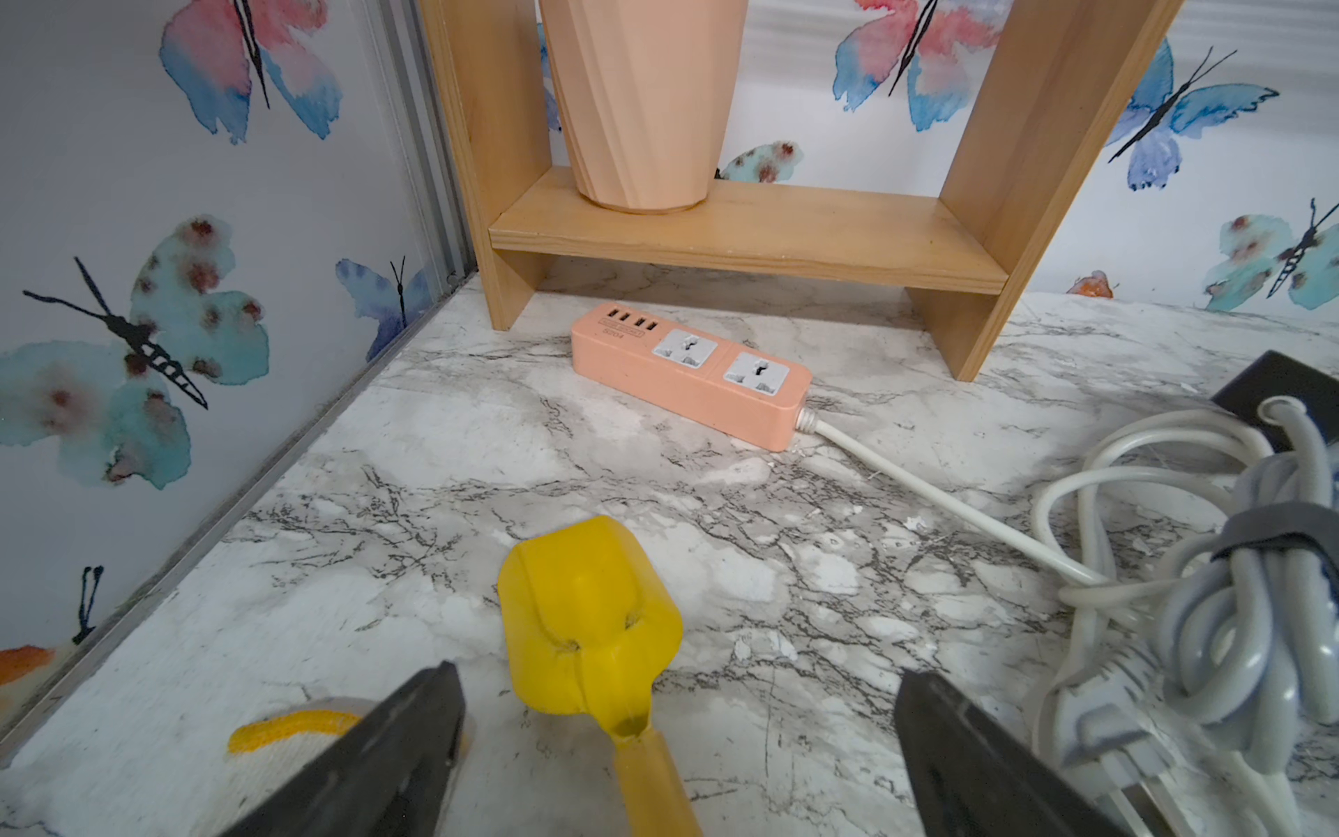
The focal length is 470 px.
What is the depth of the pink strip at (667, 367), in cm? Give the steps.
Physical span: about 15.3 cm
Opposite edges: (571, 334), (799, 412)
Span in pixels = sqrt((799 - 571)^2 + (412 - 334)^2) = 241 px
Distance = focal length * physical span / span in pixels = 470 * 15.3 / 241 = 29.8 cm
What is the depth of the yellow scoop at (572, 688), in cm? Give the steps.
Physical span: about 5.0 cm
Opposite edges: (518, 697), (660, 674)
Span in pixels = sqrt((660 - 518)^2 + (697 - 674)^2) = 144 px
Distance = focal length * physical span / span in pixels = 470 * 5.0 / 144 = 16.3 cm
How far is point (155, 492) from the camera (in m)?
0.26
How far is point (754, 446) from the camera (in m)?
0.29
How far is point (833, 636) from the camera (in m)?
0.21
